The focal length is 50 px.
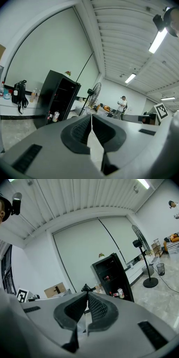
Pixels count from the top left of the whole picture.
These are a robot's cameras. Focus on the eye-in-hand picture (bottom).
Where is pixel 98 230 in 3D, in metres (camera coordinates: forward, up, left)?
(1.507, 1.270, -0.315)

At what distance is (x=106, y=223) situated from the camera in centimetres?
155.4

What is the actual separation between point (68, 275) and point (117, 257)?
123.5cm

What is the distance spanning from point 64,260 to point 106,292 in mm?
1293

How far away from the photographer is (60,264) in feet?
4.04

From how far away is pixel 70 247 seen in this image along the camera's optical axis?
1407 millimetres

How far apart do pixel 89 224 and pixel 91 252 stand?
1.09m

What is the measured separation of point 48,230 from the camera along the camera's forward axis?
3.953ft

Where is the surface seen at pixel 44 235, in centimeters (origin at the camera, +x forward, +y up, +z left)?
(116.8, 103.1, 142.2)

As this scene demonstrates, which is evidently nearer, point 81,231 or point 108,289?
point 108,289

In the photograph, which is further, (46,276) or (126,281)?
(46,276)

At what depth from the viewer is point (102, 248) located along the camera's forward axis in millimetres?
1475

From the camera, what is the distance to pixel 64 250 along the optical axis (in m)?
1.39

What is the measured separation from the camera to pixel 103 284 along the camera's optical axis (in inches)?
29.33

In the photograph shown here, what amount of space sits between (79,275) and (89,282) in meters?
0.33

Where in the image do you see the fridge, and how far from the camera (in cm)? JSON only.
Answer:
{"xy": [112, 274], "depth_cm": 102.4}

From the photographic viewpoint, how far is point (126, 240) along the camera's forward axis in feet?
5.16
